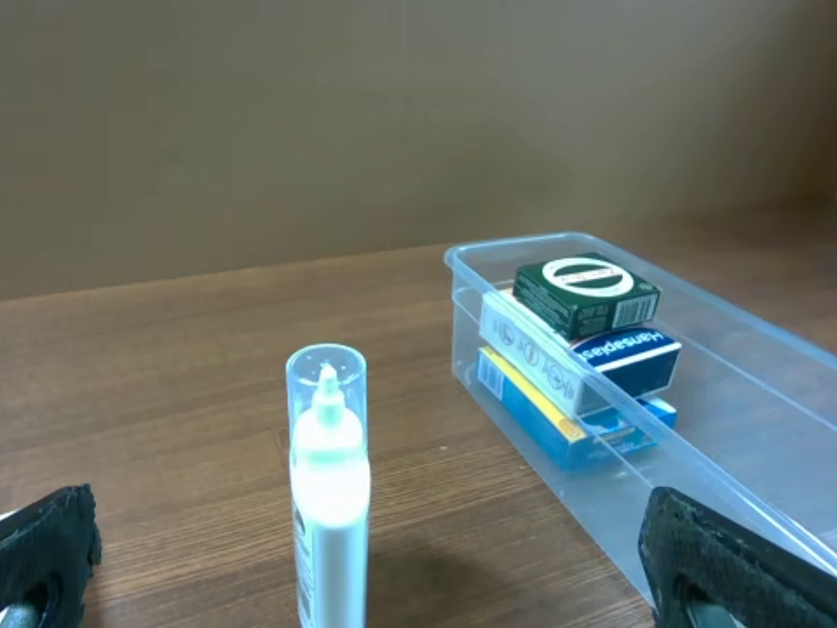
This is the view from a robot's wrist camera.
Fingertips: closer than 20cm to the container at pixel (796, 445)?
no
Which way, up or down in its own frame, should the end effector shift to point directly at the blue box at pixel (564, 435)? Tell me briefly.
You'd move down.
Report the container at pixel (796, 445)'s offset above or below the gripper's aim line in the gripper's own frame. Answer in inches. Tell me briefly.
Shift 5.2in down.
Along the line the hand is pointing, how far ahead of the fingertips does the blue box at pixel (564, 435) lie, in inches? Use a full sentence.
For the fingertips to be even with the blue box at pixel (564, 435), the arm must advance 7.2in.
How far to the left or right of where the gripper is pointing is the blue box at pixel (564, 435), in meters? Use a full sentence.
Seen from the wrist camera, the blue box at pixel (564, 435) is offset from the fingertips by 0.107m to the right.
